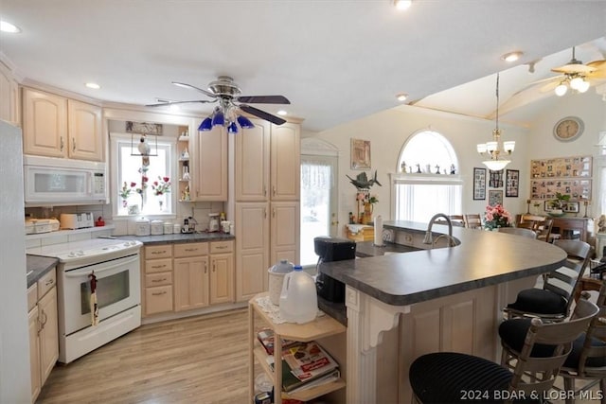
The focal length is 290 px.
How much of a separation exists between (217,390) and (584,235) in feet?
24.6

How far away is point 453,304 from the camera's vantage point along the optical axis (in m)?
1.59

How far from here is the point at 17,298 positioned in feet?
3.78

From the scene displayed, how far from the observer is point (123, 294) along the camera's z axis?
2.93m

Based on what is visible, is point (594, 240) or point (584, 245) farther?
point (594, 240)

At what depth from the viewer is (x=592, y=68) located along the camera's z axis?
10.1 feet

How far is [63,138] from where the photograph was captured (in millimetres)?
2812

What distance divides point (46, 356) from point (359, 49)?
10.4 ft

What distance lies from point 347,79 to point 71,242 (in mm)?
3200

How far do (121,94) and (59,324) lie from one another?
7.08ft

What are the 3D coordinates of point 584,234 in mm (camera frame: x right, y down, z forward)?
(5783, 661, 5957)

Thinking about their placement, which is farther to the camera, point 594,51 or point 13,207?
point 594,51

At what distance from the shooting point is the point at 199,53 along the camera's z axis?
2.04 meters

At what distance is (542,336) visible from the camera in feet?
3.19

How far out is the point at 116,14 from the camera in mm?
1602

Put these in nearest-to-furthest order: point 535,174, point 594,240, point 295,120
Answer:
point 295,120
point 594,240
point 535,174

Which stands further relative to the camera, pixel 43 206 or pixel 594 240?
pixel 594 240

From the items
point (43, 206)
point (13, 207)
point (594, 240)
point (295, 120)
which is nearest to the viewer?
point (13, 207)

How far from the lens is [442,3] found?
1479mm

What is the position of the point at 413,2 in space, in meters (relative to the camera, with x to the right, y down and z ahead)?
(0.56, -1.02, 1.48)

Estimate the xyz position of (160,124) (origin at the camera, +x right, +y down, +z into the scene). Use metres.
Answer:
(-1.82, -0.99, 3.71)

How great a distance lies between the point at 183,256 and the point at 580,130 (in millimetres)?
8263

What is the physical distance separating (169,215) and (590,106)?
8416 millimetres
